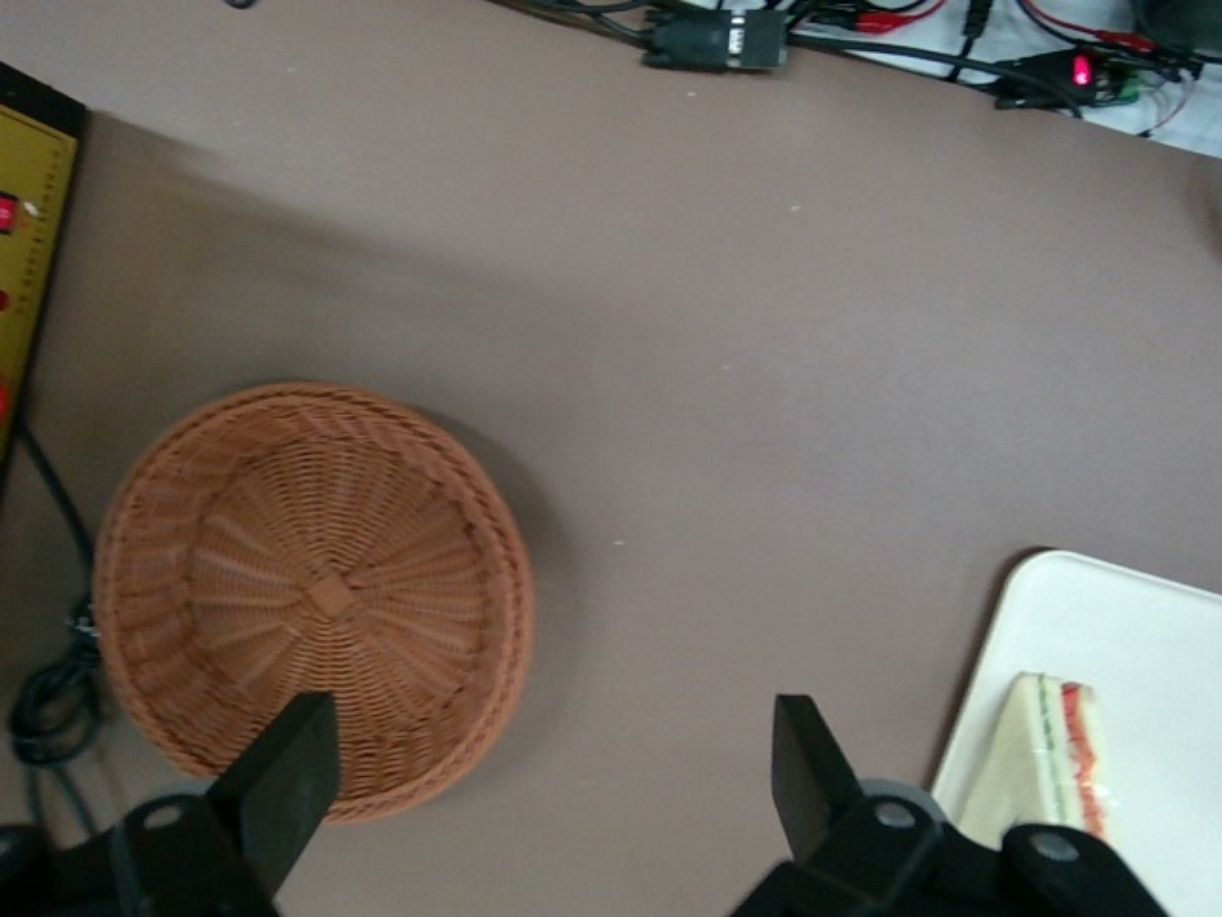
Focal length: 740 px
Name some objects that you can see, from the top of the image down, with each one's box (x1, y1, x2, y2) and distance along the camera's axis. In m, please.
- black cable connector: [643, 10, 789, 73], 0.470 m
- brown wicker basket: [95, 384, 533, 821], 0.515 m
- white tray: [932, 552, 1222, 917], 0.505 m
- wrapped sandwich: [959, 672, 1115, 848], 0.468 m

